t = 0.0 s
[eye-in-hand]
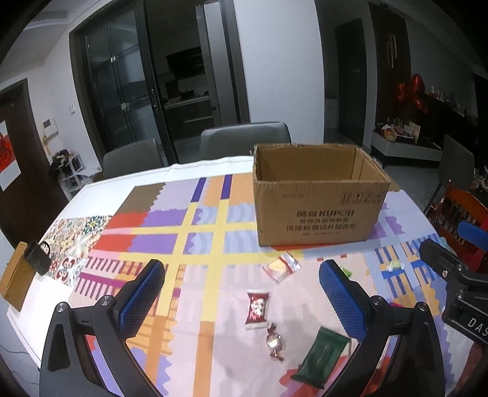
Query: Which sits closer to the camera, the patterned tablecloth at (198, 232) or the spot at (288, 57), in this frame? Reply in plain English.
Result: The patterned tablecloth at (198, 232) sits closer.
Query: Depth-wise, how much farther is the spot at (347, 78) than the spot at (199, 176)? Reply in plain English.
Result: The spot at (347, 78) is farther by 160 cm.
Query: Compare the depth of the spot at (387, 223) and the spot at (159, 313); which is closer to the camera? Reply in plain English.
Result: The spot at (159, 313) is closer to the camera.
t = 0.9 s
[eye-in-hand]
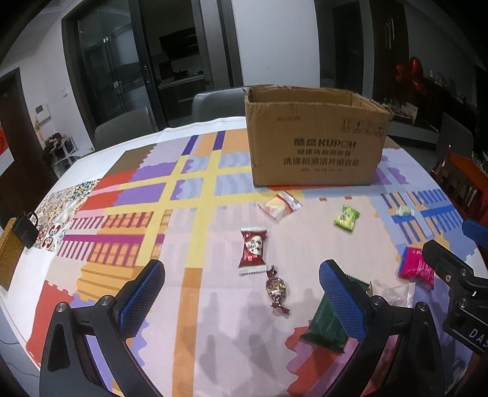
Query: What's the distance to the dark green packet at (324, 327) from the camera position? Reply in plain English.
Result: 15 cm or so.
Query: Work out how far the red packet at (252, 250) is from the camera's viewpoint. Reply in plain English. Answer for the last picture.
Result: Approximately 22 cm.
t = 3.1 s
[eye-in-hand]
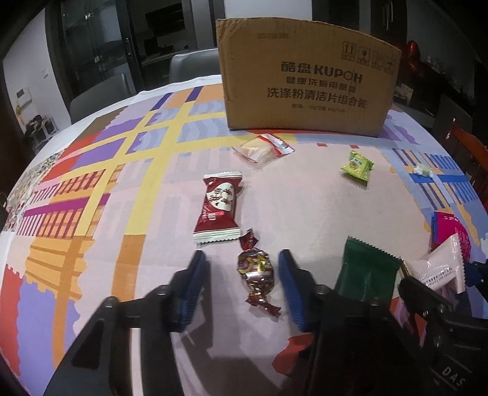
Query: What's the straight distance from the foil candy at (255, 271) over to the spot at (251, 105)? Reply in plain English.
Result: Roughly 19 cm.
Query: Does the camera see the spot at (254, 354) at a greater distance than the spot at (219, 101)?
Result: No
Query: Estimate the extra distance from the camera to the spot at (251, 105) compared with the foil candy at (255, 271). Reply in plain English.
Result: Close to 10 cm.
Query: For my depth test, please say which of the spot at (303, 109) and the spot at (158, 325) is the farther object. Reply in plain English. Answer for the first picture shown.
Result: The more distant is the spot at (303, 109).
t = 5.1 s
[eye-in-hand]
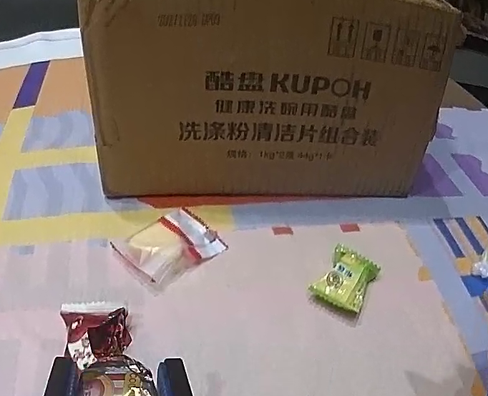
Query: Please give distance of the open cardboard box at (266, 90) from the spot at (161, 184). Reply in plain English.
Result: 10 cm or so.
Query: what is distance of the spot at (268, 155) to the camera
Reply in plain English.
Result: Estimated at 29 cm.
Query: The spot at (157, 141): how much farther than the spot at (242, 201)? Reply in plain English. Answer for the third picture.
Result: About 8 cm.
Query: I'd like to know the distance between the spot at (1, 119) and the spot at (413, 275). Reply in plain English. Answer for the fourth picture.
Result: My estimate is 38 cm.
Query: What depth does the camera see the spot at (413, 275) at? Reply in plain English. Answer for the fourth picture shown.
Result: I'd say 27 cm.
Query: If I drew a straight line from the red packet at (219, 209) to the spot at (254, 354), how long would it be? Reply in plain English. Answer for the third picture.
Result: It comes to 10 cm.
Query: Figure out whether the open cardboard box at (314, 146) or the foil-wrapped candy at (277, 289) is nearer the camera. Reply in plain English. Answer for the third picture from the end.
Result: Should be the foil-wrapped candy.
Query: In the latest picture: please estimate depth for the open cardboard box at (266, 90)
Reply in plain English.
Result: It's about 26 cm away.
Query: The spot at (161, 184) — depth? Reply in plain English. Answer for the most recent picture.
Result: Depth: 29 cm.
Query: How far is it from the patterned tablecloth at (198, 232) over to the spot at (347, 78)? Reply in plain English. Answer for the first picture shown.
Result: The distance is about 345 cm.
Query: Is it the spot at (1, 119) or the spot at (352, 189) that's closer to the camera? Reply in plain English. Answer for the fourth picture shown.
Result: That's the spot at (352, 189).
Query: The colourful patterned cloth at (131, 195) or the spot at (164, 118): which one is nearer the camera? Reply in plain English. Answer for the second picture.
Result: The closer one is the colourful patterned cloth at (131, 195).
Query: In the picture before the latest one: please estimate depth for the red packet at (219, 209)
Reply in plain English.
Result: Around 14 cm.
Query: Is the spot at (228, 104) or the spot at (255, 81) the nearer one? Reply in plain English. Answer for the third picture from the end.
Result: The spot at (228, 104), it seems.
